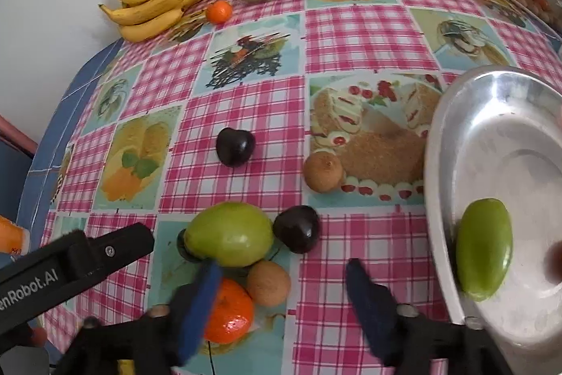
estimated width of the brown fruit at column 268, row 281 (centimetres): 2.4
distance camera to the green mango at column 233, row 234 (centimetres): 12.3
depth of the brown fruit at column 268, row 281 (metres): 0.128
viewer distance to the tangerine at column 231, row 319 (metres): 0.119
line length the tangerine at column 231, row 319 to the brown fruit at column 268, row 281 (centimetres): 3.0
